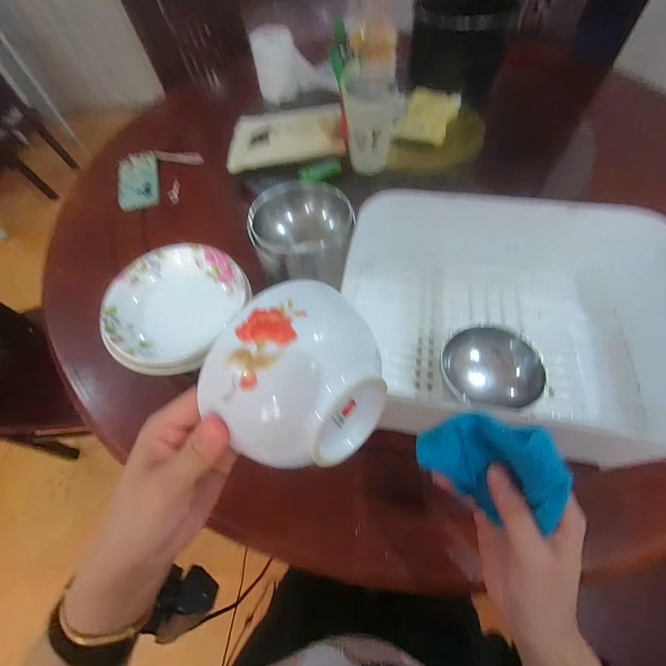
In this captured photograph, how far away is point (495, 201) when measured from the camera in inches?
19.47

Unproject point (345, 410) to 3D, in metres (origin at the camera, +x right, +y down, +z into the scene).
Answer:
(0.008, 0.047, 0.198)

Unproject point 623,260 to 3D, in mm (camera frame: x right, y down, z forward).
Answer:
(361, -90, 405)

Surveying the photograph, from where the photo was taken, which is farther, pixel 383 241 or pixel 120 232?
pixel 120 232

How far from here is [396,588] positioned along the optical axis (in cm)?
35.5

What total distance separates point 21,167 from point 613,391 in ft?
9.762

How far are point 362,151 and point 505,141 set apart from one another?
3.629 ft

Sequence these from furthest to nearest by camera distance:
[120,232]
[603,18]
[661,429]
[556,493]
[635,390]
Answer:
[603,18]
[120,232]
[635,390]
[661,429]
[556,493]

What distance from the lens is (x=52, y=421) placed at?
102.2cm

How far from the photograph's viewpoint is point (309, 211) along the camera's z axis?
43.6 cm

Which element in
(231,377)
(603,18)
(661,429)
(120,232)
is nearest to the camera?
(231,377)

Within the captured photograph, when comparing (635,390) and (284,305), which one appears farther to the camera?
(635,390)

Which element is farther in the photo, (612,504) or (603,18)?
(603,18)

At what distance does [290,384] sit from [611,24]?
1877mm

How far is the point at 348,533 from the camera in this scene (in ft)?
1.241

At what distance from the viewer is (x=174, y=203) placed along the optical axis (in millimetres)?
682

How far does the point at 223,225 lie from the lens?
0.639m

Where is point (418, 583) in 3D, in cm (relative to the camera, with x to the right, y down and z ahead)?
(9.3, 27.2, 35.4)

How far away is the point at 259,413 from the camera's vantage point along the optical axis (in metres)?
0.188

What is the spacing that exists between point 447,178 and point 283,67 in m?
0.468

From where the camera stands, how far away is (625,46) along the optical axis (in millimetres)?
1219

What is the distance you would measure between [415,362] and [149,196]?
640mm

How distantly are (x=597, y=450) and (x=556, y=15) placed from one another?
1.371 m
